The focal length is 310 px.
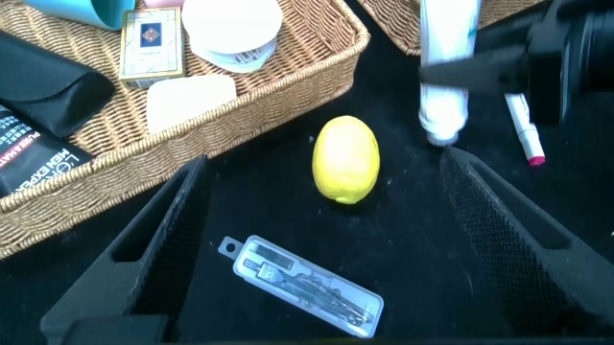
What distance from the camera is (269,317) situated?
0.253m

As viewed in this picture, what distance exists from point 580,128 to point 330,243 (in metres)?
0.330

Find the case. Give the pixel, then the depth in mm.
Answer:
(299, 286), 255 mm

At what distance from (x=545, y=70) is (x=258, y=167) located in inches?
9.15

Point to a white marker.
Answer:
(523, 129)

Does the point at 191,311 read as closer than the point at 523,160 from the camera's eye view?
Yes

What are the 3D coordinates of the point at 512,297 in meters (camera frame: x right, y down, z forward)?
(0.056, 0.033, 0.081)

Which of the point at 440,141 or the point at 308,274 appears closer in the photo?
the point at 308,274

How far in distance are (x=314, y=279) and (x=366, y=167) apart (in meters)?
0.103

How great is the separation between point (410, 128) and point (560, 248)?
0.282 meters

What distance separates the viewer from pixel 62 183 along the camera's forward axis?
0.220m

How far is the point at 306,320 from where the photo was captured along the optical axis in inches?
9.98

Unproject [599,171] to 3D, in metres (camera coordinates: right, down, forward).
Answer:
(0.327, 0.000, 0.336)

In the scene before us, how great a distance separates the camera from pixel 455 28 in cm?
21.9

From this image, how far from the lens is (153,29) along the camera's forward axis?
1.099 ft

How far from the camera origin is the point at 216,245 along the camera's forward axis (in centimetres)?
27.4

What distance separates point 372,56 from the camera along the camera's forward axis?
382 millimetres

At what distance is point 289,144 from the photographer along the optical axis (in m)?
0.323

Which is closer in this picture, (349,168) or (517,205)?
(517,205)
